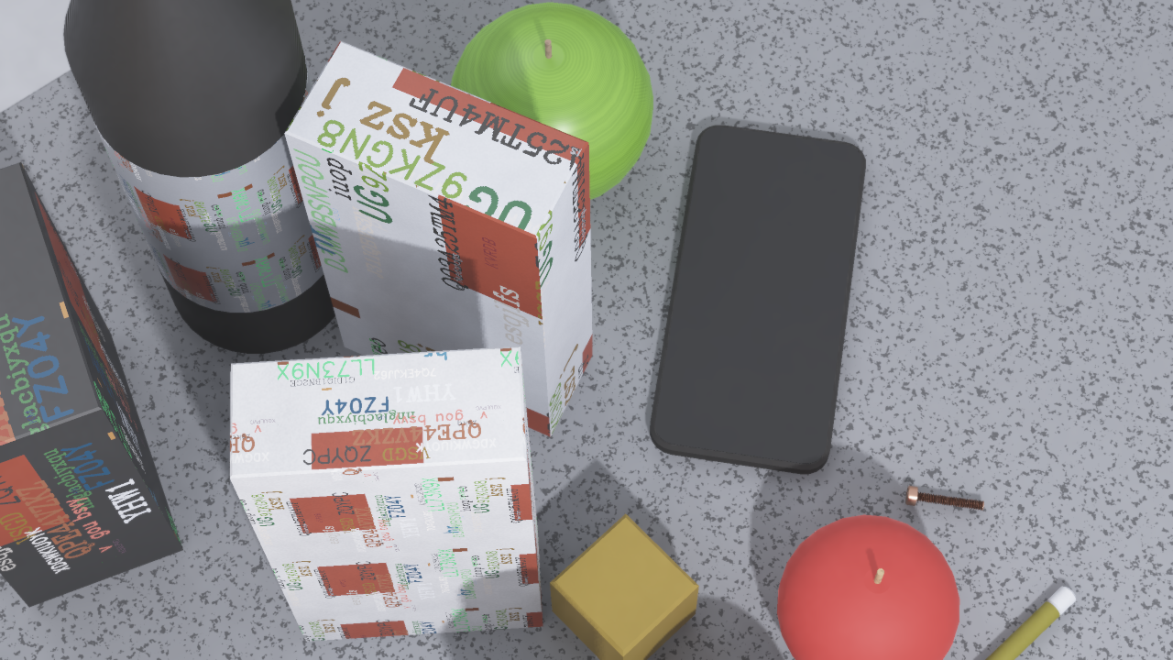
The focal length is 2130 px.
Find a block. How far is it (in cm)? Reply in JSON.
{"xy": [624, 595], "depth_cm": 77.8}
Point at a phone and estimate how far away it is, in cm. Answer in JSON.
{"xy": [760, 301], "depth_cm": 86.0}
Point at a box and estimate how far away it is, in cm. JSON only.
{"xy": [447, 223], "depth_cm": 70.6}
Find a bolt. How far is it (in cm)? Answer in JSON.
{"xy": [940, 500], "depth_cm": 82.7}
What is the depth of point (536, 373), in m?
0.79
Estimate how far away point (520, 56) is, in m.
0.83
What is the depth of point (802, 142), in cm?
89.0
